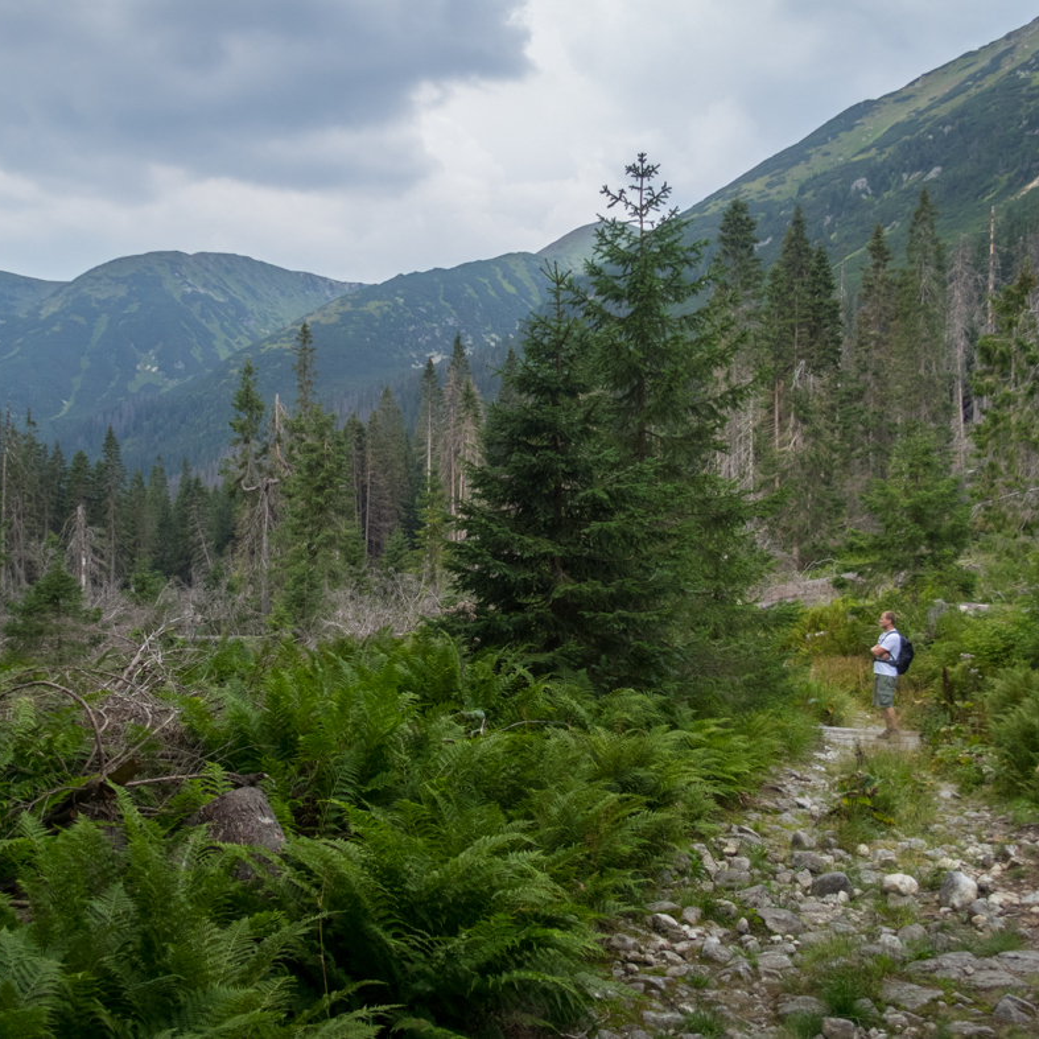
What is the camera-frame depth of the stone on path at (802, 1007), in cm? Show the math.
Edge pixels: (777, 1010), (827, 1008)
True span across the line of sight: about 25.7 cm
Span in pixels = sqrt((827 - 777)^2 + (1010 - 1008)^2) = 50 px
Focal length: about 770 px
Distance = focal length * true span / span in pixels = 770 * 25.7 / 50 = 395.8 cm
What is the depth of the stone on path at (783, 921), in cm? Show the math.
Edge pixels: (758, 916), (801, 918)
True span across the line of sight: about 28.2 cm
Span in pixels = sqrt((801 - 758)^2 + (918 - 916)^2) = 43 px
Distance = focal length * true span / span in pixels = 770 * 28.2 / 43 = 505.0 cm
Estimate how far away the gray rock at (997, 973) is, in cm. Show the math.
Edge pixels: (962, 980), (1021, 978)
True span across the line of sight: about 31.4 cm
Span in pixels = sqrt((1021 - 962)^2 + (980 - 978)^2) = 59 px
Distance = focal length * true span / span in pixels = 770 * 31.4 / 59 = 409.8 cm
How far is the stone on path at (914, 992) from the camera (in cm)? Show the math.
Edge pixels: (881, 983), (940, 997)
True span across the line of sight: about 31.8 cm
Span in pixels = sqrt((940 - 881)^2 + (997 - 983)^2) = 61 px
Distance = focal length * true span / span in pixels = 770 * 31.8 / 61 = 401.4 cm
